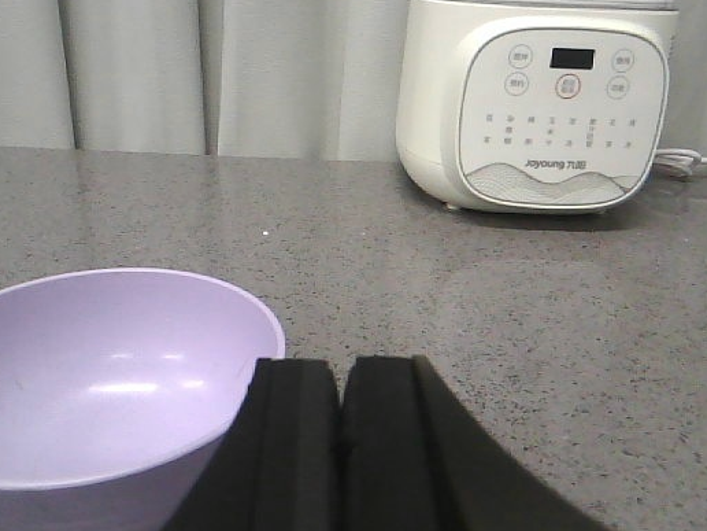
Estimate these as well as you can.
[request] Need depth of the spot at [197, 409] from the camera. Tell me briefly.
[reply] The distance from the camera to the spot at [197, 409] is 0.281 m.
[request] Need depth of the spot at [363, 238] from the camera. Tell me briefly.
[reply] The distance from the camera to the spot at [363, 238] is 0.502 m.
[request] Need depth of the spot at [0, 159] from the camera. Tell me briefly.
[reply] The distance from the camera to the spot at [0, 159] is 0.633 m.
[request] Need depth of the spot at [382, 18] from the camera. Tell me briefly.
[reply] The distance from the camera to the spot at [382, 18] is 0.630 m.
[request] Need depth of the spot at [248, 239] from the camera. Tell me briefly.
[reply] The distance from the camera to the spot at [248, 239] is 0.489 m.
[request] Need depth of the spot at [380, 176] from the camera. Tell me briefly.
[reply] The distance from the camera to the spot at [380, 176] is 0.640 m.
